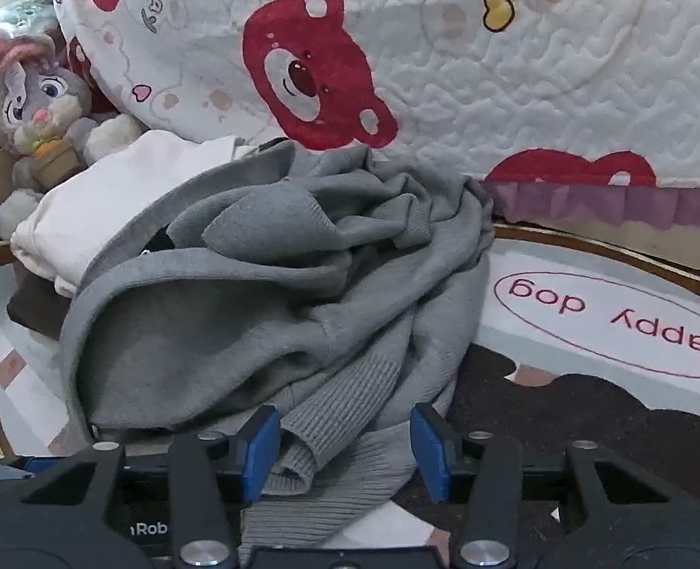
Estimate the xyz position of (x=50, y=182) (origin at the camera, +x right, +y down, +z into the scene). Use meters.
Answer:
(-0.489, -0.174, 0.667)

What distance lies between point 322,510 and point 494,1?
452 mm

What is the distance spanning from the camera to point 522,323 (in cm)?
42.7

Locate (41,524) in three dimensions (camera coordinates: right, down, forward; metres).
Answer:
(-0.046, 0.035, 0.054)

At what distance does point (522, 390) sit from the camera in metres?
0.378

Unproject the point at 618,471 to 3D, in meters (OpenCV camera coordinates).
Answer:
(0.052, 0.035, 0.077)

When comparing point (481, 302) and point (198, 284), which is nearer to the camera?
point (198, 284)

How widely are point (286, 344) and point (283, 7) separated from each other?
1.295 feet

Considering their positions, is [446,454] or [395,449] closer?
[446,454]

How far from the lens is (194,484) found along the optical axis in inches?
2.92

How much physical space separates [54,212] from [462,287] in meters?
0.409

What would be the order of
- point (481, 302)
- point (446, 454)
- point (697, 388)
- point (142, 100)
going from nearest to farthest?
point (446, 454)
point (697, 388)
point (481, 302)
point (142, 100)

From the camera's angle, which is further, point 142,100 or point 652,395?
point 142,100

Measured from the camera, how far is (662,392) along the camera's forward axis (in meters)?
0.340

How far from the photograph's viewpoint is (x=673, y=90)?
1.047 feet

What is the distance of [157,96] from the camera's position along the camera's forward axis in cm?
69.1

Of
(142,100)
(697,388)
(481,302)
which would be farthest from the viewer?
(142,100)

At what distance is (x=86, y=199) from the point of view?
43.2cm

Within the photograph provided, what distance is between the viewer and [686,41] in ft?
0.933

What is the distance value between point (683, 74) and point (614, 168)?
0.123 meters

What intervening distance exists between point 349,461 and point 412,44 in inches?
15.66

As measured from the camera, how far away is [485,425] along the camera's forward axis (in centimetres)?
36.4

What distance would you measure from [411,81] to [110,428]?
44.2 cm
